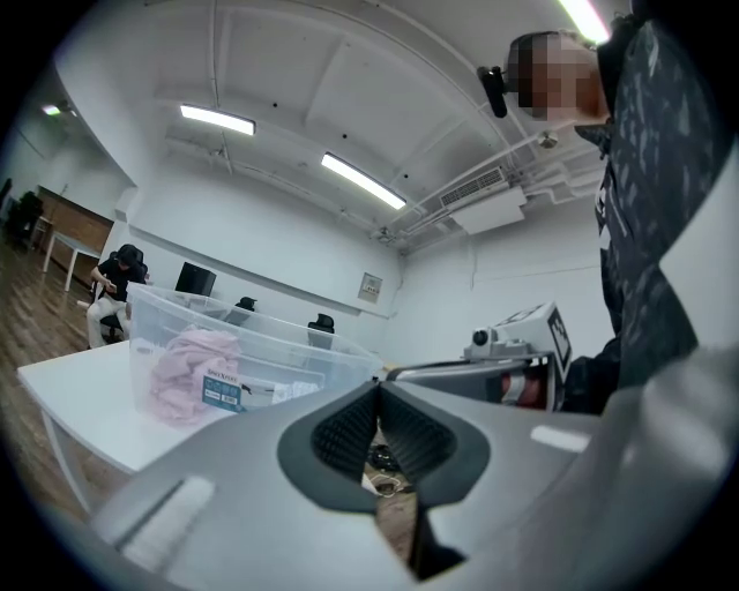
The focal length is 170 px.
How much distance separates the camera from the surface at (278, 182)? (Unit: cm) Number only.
254.7
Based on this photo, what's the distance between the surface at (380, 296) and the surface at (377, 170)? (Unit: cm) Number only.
234.5
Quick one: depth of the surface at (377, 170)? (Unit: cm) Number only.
230.8
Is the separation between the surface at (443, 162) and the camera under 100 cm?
No
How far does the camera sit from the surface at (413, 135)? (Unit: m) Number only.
1.682
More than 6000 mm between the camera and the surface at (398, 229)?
No
